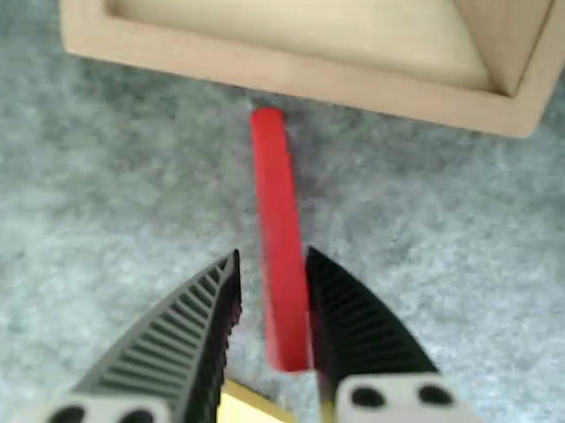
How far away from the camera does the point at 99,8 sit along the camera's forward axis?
9.8cm

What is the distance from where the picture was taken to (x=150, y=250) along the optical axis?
137 millimetres

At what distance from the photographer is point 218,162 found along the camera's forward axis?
12.3cm

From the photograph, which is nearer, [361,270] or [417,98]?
[417,98]

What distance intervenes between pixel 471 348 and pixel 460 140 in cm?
8.7

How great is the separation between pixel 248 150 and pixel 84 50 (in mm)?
48

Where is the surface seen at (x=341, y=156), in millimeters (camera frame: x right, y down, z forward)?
(18, -17, 124)

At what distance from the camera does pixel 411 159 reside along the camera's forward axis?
0.125 m

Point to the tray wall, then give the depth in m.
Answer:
(294,81), 0.106 m

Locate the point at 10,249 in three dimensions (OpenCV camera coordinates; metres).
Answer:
(-0.089, 0.012, 0.134)

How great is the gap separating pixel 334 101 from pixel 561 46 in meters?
0.059

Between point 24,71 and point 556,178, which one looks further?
point 556,178

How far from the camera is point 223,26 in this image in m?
0.105

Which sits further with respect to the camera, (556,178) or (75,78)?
(556,178)

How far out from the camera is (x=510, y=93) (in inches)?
4.38

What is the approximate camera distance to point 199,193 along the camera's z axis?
0.128 m

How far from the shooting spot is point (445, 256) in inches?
5.60

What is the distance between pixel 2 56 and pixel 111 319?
9.1 cm
